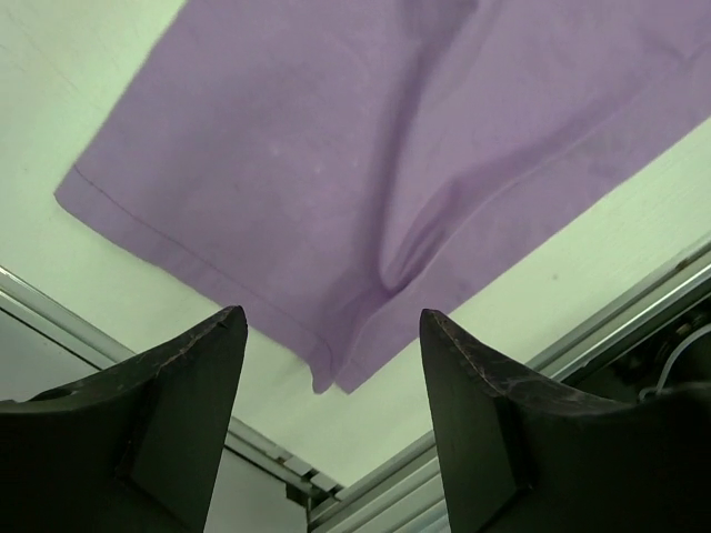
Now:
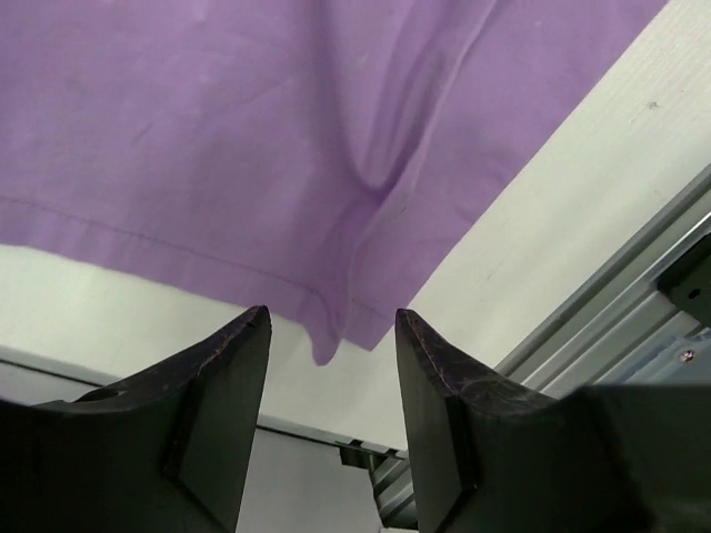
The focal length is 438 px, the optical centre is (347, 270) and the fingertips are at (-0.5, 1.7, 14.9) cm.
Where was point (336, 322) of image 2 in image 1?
[333, 365]
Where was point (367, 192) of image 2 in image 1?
[382, 289]
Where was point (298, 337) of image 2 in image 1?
[299, 366]
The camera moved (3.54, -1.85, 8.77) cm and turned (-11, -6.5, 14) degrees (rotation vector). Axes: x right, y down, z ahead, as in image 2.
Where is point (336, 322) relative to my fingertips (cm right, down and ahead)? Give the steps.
In image 1: (333, 365)
Lens distortion: small
Corrected for the turn = (333, 365) rotated by (11, 6.5, -14) degrees = (395, 275)
Disparity in x = 395 - 336 = 59 px
Pixels from centre = 395 - 347 = 48 px
Depth = (focal length × move right - pixels from centre × move ahead) / disparity = (438 × 3.54 - 48 × 8.77) / 59 = (1550.52 - 420.96) / 59 = 1129.56 / 59 = 19.1 cm
Right of the camera = (x - centre x) × depth / focal length = (336 - 347) × 19.1 / 438 = -0.5 cm
Down from the camera = (y - centre y) × depth / focal length = (322 - 270) × 19.1 / 438 = 2.3 cm
From the fingertips = (right, down, depth) - fingertips = (-0.5, 2.3, 19.1) - (-0.5, 1.7, 14.9) = (0.0, 0.6, 4.2) cm
Between the fingers? no
